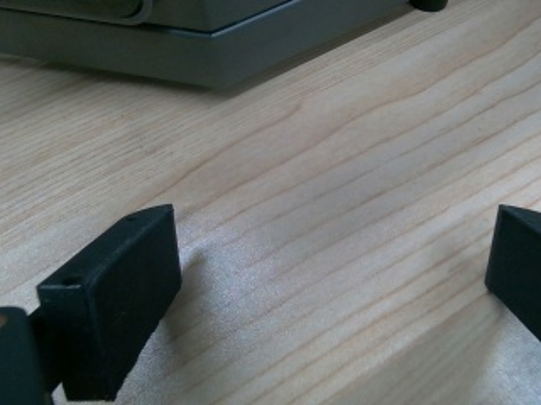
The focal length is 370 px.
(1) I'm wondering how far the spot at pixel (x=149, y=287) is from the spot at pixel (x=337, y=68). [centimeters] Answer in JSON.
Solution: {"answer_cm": 12.3}
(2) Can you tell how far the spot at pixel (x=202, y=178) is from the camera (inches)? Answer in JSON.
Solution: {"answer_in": 5.4}
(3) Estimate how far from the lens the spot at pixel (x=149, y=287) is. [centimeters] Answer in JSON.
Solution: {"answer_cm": 8.1}
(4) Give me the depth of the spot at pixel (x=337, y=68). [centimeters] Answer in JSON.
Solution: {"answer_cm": 15.9}
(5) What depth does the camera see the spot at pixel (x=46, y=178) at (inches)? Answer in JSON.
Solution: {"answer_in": 5.6}
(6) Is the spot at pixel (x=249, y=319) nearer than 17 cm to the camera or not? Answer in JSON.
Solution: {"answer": true}
